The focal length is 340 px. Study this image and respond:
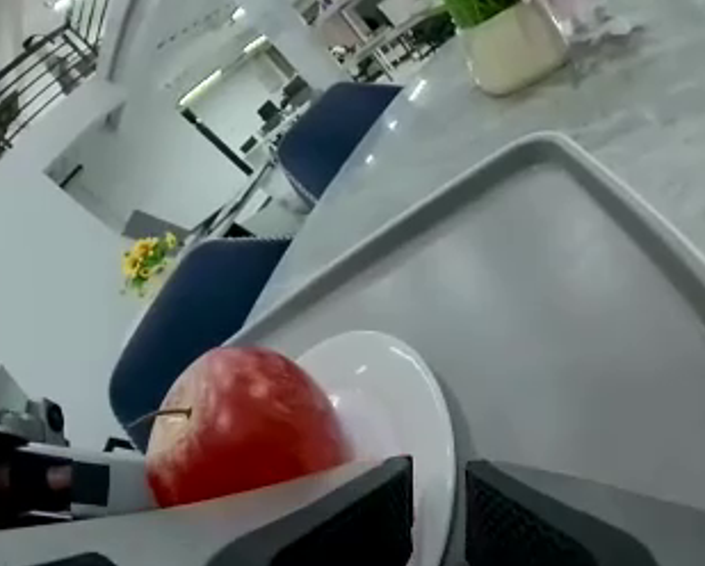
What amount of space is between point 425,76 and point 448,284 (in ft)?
1.890

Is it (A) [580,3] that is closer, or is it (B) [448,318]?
(B) [448,318]

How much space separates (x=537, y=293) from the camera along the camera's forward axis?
0.139 metres

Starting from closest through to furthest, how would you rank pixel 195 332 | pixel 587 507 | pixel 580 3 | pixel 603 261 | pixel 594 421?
pixel 587 507 < pixel 594 421 < pixel 603 261 < pixel 580 3 < pixel 195 332

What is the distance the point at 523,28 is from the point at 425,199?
0.685 feet

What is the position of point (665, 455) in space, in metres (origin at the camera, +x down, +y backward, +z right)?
(0.053, -0.069, 0.090)

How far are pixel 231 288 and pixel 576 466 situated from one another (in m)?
0.485

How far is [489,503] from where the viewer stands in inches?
3.05

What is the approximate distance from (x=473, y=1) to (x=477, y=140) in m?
0.136

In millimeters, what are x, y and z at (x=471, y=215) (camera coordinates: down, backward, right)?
(-43, -204, 73)

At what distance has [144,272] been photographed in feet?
3.279

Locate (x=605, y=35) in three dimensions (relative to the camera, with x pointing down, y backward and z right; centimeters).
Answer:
(-25.5, -24.0, 23.5)

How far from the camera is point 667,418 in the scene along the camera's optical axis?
2.89 inches

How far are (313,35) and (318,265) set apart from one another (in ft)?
9.365

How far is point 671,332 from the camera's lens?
0.278ft

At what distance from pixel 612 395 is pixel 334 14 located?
3.044m

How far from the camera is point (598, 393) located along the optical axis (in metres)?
0.096

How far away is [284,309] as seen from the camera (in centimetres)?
28.2

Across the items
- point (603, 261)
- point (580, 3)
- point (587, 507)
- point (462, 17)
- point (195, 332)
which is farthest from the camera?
point (195, 332)

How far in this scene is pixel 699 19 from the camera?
0.560 ft

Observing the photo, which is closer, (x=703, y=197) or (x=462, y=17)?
(x=703, y=197)

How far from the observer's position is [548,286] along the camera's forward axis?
0.447 feet

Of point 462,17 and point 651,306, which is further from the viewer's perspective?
point 462,17
